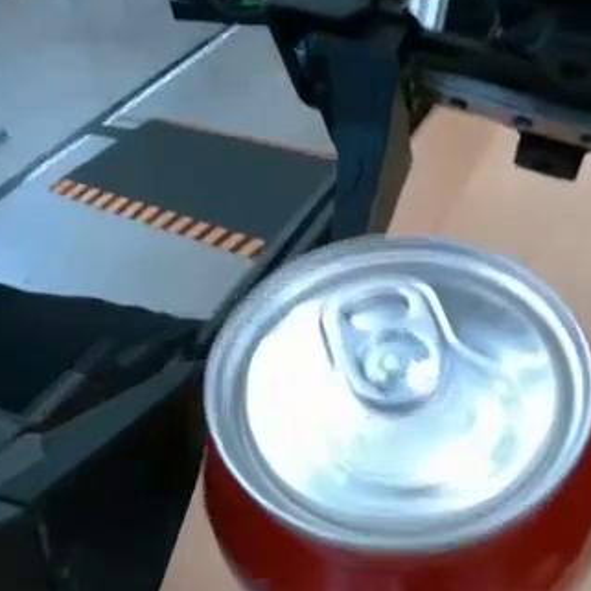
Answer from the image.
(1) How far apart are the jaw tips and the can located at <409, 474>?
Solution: 40 millimeters
